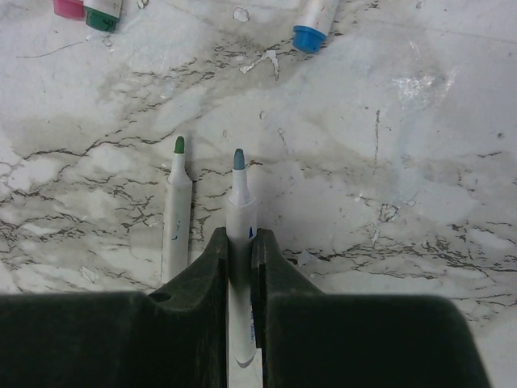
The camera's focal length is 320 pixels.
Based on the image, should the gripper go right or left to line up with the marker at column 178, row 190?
left
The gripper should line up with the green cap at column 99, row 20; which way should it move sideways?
left
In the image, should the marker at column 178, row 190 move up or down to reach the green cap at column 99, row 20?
up
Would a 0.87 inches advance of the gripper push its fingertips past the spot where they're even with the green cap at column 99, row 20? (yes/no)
No
